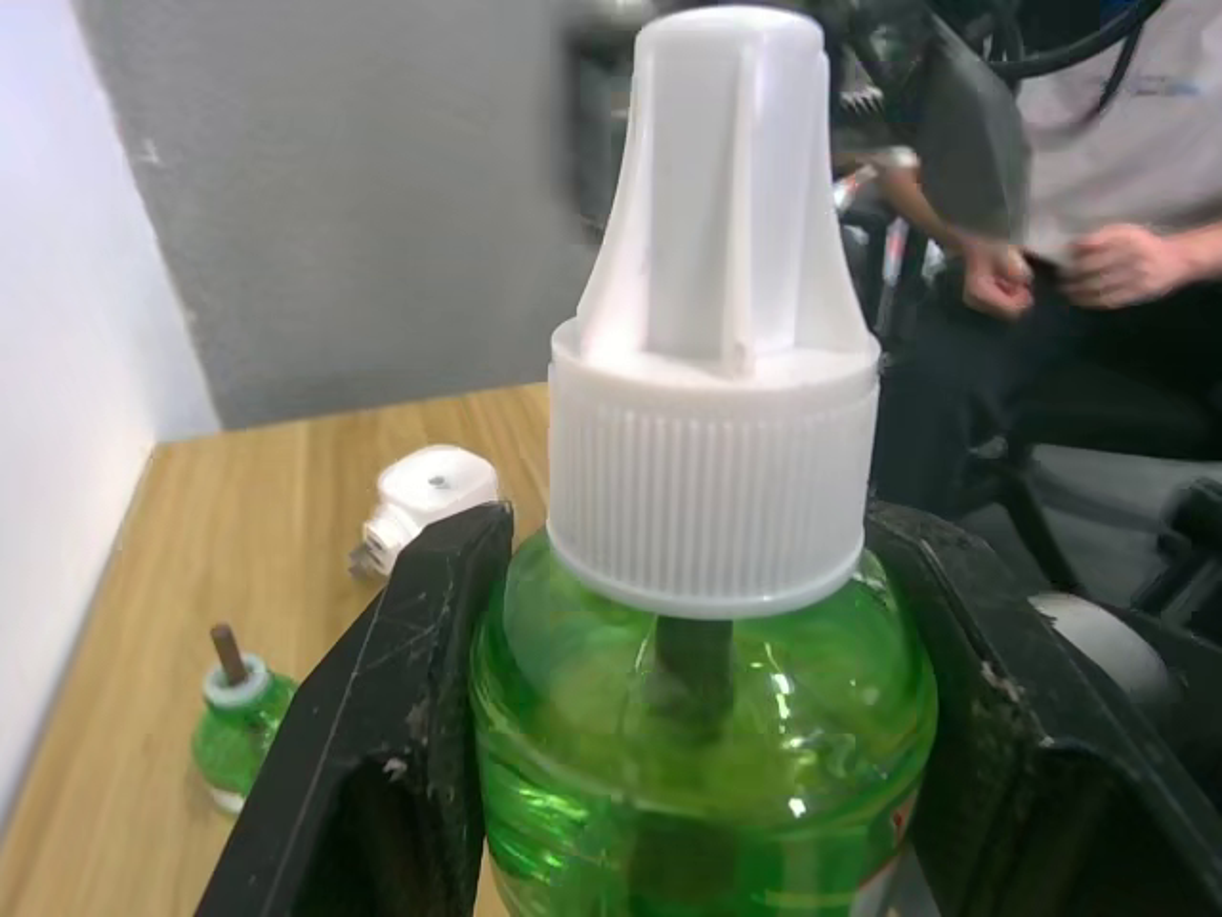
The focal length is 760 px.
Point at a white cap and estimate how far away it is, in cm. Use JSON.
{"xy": [715, 362], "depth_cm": 5.8}
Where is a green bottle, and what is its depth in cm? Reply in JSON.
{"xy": [728, 568], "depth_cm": 5.9}
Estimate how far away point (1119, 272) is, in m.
0.862
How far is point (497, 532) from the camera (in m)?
0.083
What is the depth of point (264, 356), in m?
0.672
